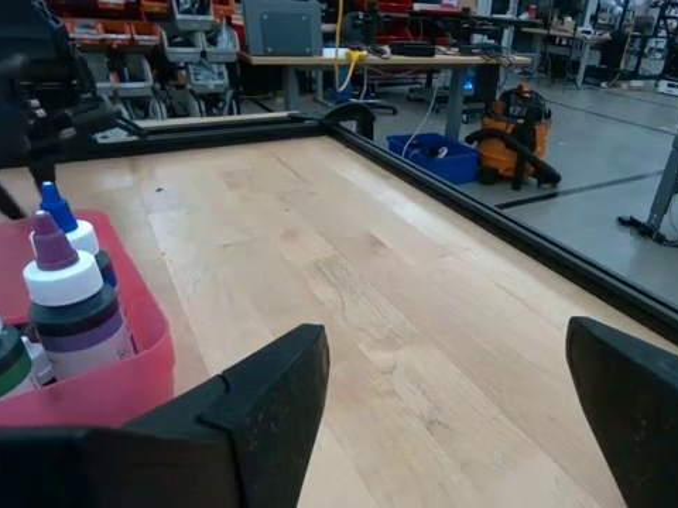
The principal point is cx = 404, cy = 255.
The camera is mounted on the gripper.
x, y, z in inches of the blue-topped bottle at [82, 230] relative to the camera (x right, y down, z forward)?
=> (-6.3, -0.5, 8.8)
